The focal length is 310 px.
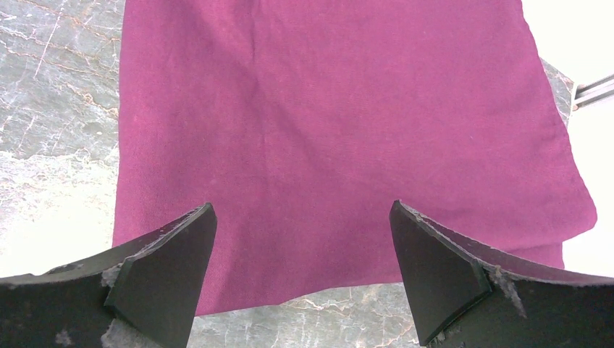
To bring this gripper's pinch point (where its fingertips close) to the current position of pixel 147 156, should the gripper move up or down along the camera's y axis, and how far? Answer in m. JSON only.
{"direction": "up", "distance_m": 0.028}

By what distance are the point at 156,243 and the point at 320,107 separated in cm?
18.9

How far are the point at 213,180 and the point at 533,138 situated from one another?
0.961 feet

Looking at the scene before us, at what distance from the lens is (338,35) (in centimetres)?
27.3

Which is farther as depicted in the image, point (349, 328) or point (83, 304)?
point (349, 328)

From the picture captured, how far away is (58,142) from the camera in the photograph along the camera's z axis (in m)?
0.25

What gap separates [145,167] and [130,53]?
0.08m

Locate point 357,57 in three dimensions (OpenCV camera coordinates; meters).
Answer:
(0.046, -0.103, 0.275)

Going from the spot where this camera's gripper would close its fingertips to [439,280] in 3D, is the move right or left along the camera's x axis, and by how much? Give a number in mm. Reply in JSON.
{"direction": "right", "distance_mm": 43}

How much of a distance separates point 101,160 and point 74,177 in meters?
0.02

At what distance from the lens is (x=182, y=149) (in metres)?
0.20

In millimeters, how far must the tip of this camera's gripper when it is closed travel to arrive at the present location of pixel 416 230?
55

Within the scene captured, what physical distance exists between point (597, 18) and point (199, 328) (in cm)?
58.1

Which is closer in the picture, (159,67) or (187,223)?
(187,223)

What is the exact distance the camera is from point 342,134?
255 millimetres

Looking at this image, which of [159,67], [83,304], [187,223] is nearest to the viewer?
[83,304]

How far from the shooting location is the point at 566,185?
0.928 feet

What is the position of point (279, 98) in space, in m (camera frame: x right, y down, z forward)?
(-0.021, -0.061, 0.249)

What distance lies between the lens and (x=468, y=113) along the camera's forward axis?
293 mm

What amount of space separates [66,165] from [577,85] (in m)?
0.66

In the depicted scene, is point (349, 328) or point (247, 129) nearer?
point (247, 129)

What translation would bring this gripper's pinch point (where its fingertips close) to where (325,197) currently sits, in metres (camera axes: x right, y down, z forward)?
(0.016, -0.001, 0.076)

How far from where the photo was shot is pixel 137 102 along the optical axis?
20.2cm

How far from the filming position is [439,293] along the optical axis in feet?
0.32

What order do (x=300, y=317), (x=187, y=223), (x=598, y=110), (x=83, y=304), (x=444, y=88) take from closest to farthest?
(x=83, y=304)
(x=187, y=223)
(x=300, y=317)
(x=444, y=88)
(x=598, y=110)

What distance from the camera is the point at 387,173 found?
10.02 inches

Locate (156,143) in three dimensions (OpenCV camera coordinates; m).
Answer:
(-0.095, -0.020, 0.198)
